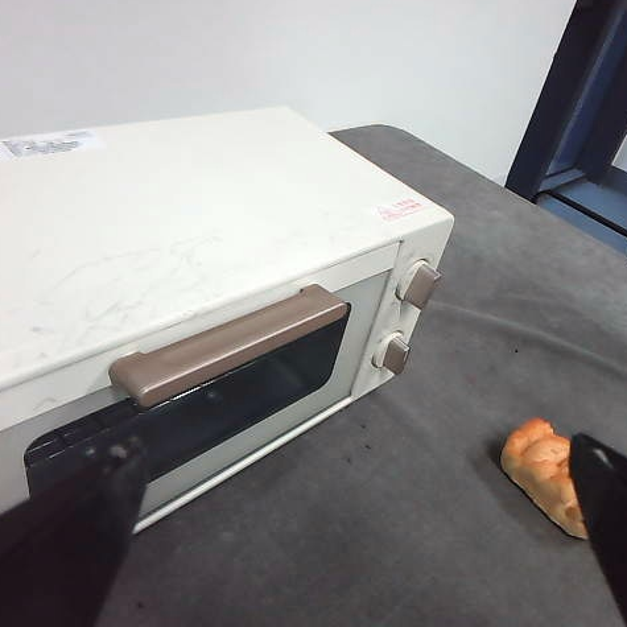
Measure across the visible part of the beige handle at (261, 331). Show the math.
Real size ≈ 13.2 cm
Endpoints: (121, 387), (341, 300)
Size in pixels = √((341 − 121)² + (387 − 300)²) = 237 px
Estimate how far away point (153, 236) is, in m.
0.343
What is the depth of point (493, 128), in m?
1.532
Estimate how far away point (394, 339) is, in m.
0.501
